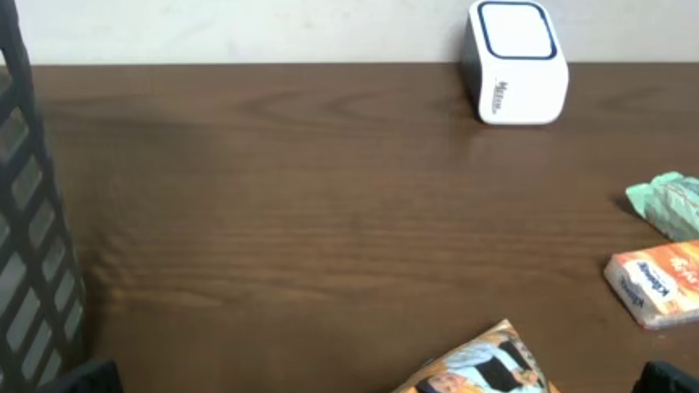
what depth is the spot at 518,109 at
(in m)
0.502 meters.
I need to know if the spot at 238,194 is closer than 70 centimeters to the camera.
Yes.
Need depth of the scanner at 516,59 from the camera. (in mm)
488 millimeters.
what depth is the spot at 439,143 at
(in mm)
493 millimeters.
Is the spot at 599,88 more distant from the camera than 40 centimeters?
Yes.
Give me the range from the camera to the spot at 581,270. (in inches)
15.0 inches.
